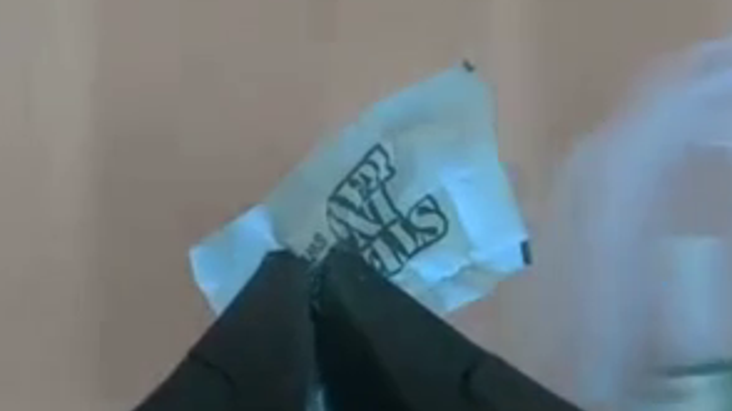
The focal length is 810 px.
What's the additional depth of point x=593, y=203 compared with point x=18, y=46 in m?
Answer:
0.026 meters.
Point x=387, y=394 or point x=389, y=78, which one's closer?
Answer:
Point x=387, y=394.
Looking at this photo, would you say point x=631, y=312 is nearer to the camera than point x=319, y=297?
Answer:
No.
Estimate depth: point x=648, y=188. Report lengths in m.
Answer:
0.175 meters.
